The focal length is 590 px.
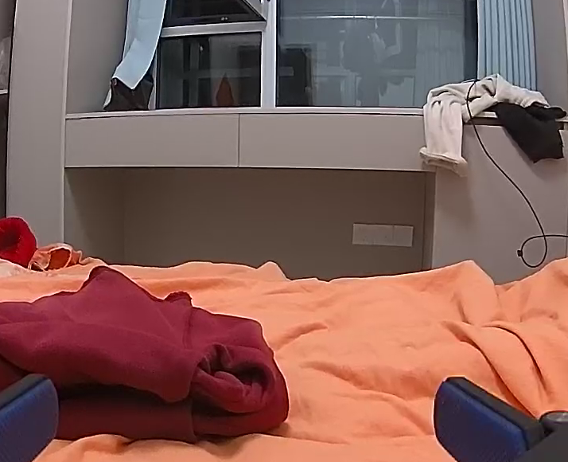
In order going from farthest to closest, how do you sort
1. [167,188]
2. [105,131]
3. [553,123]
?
1. [167,188]
2. [105,131]
3. [553,123]

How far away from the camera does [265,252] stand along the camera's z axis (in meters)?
2.618

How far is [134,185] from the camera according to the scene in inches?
106.27

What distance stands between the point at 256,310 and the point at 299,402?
0.942 ft

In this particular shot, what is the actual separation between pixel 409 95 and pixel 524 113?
995 mm

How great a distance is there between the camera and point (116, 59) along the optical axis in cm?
252.6

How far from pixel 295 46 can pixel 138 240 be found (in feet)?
3.989

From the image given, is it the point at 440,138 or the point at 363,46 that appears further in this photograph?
the point at 363,46

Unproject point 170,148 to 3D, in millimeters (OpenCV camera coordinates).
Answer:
(-413, -302, 2124)

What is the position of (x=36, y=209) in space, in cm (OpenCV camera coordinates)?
(-98.9, -8.8, 222.9)

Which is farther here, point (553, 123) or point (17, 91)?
point (17, 91)

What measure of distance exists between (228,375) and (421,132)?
1717mm

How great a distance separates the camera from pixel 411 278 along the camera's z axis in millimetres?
822

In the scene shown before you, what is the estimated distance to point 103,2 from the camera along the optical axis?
2394mm

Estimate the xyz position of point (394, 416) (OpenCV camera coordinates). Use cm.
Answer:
(8.1, 13.4, 40.8)

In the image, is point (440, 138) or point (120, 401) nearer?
point (120, 401)

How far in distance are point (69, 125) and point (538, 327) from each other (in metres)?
2.072

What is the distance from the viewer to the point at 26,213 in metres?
2.238

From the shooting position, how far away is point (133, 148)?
2.151m

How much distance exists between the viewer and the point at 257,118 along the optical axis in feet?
6.739

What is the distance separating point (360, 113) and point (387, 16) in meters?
1.069

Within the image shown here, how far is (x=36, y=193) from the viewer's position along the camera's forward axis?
222.7 cm

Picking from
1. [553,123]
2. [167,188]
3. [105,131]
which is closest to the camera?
[553,123]
